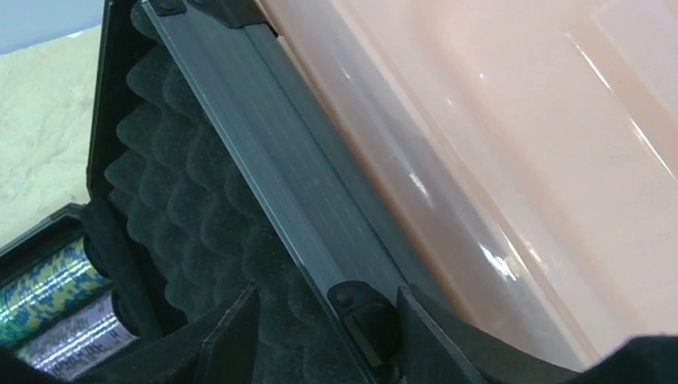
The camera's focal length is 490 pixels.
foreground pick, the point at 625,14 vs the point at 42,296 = The point at 625,14.
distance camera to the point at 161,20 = 167 mm.
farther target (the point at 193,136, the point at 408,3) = The point at 193,136.
